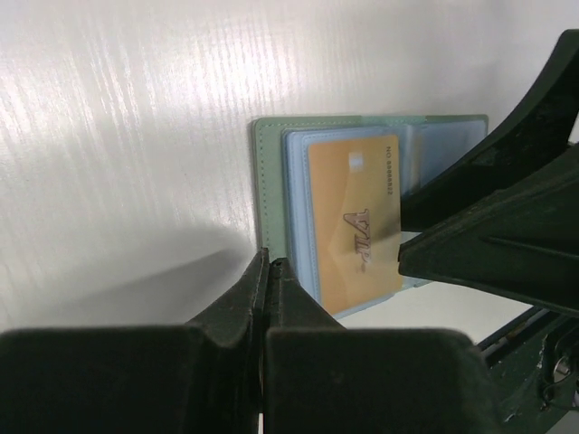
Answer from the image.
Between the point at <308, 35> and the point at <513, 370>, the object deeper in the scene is the point at <513, 370>.
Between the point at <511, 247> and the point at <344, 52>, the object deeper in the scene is the point at <344, 52>.
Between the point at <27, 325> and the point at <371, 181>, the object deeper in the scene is the point at <371, 181>.
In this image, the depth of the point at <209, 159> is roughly 15 cm.
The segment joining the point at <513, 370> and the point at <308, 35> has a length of 33 cm.
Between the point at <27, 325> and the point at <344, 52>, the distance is 18 cm.
